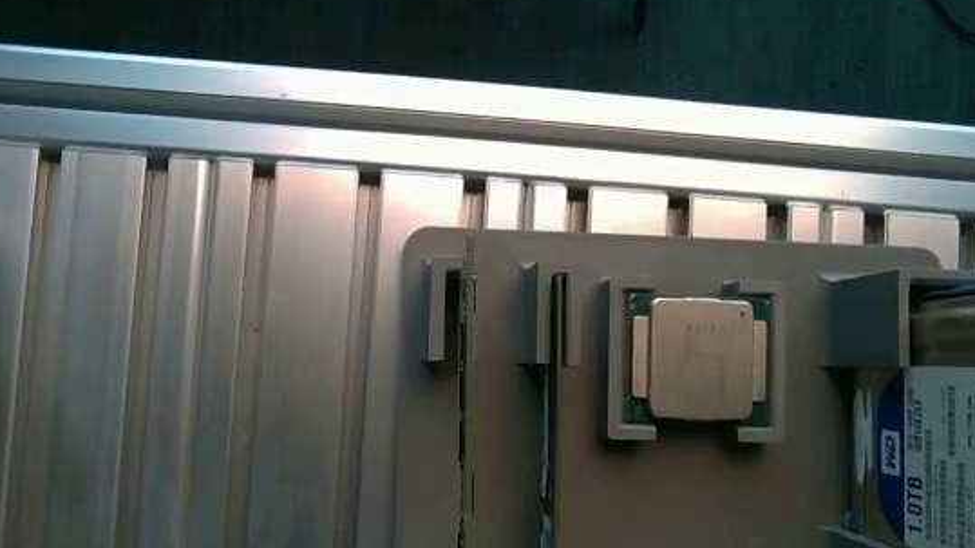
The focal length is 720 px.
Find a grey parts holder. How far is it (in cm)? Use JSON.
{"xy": [684, 527], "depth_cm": 25.9}
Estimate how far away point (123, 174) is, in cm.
26.4
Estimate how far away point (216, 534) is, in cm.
25.9
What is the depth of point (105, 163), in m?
0.264
